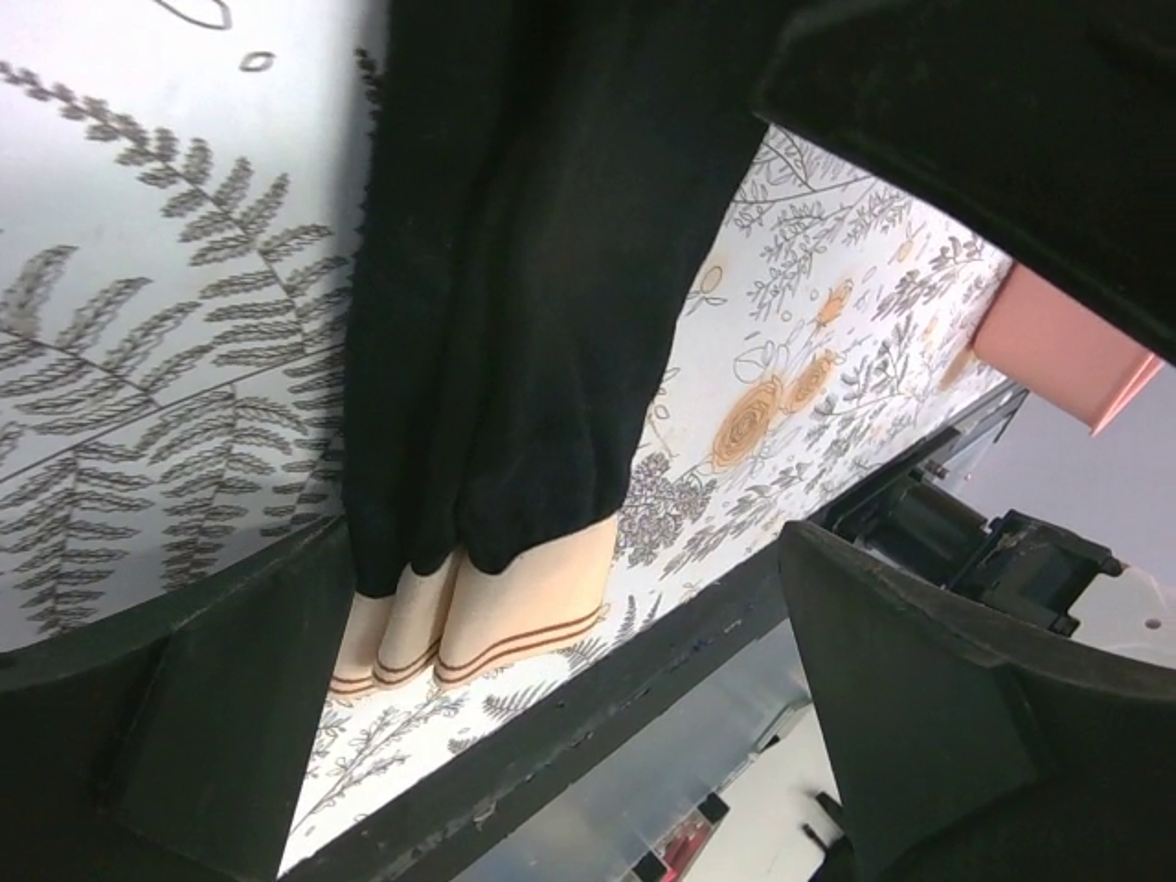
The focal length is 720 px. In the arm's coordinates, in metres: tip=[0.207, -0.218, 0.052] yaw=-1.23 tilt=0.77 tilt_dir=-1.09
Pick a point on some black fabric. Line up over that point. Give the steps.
Black fabric: pixel (565, 142)
Spot straight below the gripper: (534, 508)
Offset right in the image ~ 0.013 m
Offset up in the image ~ 0.074 m
Image right, in the arm's axes = (cos(yaw), sin(yaw)) = (cos(-1.23), sin(-1.23)) = (0.334, -0.942)
Image up, in the arm's axes = (-sin(yaw), cos(yaw)) = (0.942, 0.334)
Move = offset right * image right + offset up * image up = 0.013 * (0.334, -0.942) + 0.074 * (0.942, 0.334) = (0.074, 0.012) m
Target = tip + move = (0.207, -0.218) + (0.074, 0.012) = (0.281, -0.206) m
Length of the move = sqrt(0.074**2 + 0.012**2) = 0.075 m
Lined up before the move (within 0.02 m)? 0.075 >= 0.02, so no
